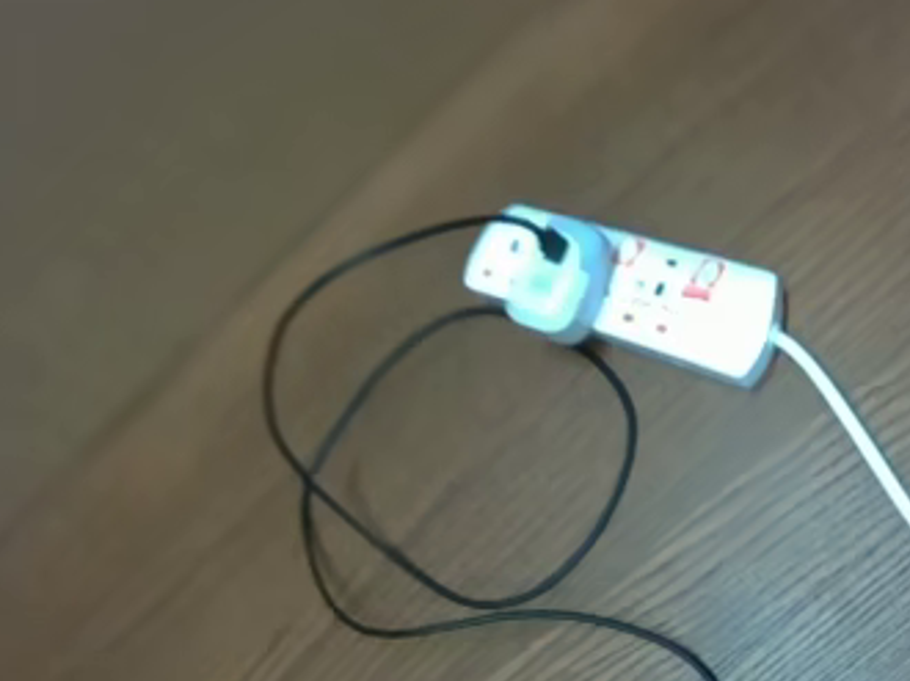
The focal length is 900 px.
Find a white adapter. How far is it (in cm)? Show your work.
Pixel: (671, 301)
Edge pixels: (612, 339), (638, 234)
Apparent size = √((638 - 612)² + (339 - 234)²) = 108 px
Physical size ≈ 6.7 cm
Depth = focal length × physical size / apparent size = 900 × 6.7 / 108 = 55.8 cm
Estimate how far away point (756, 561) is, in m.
0.48
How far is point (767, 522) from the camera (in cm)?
48.8
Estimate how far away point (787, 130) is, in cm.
54.6
